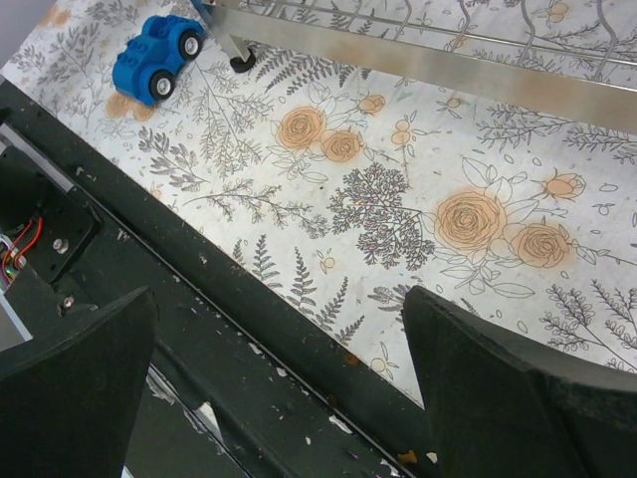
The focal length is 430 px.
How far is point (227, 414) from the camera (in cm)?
27.8
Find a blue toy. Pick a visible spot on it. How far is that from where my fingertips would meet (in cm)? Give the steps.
Where the fingertips would meet: pixel (279, 297), depth: about 14.9 cm
Blue toy: pixel (164, 47), depth: about 39.9 cm
Ahead = object depth - fingertip depth = 39.9 - 14.9 = 25.0 cm
Right of the fingertips: about -10.8 cm
Down from the fingertips: about -20.1 cm
Total distance = sqrt(ahead^2 + right^2 + down^2) = sqrt(25.0^2 + (-10.8)^2 + (-20.1)^2) = 33.8 cm
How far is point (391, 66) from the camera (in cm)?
25.7
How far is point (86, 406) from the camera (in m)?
0.10
